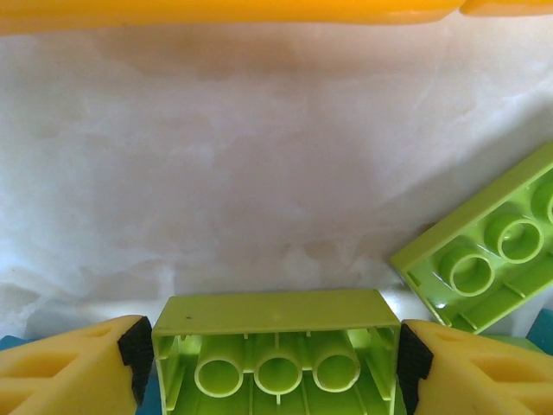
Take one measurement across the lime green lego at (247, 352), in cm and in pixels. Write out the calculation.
True size ≈ 6.3 cm
Edges: (155, 352), (396, 352)
Size in pixels = 396 - 155 = 241 px
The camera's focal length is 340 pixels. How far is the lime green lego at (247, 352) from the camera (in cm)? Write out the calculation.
Depth = focal length × true size / size in pixels = 340 × 6.3 / 241 = 8.9 cm
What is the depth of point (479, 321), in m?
0.101
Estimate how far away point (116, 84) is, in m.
0.092
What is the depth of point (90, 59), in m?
0.091
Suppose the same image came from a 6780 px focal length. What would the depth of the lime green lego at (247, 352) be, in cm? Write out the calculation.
Depth = focal length × true size / size in pixels = 6780 × 6.3 / 241 = 177.2 cm
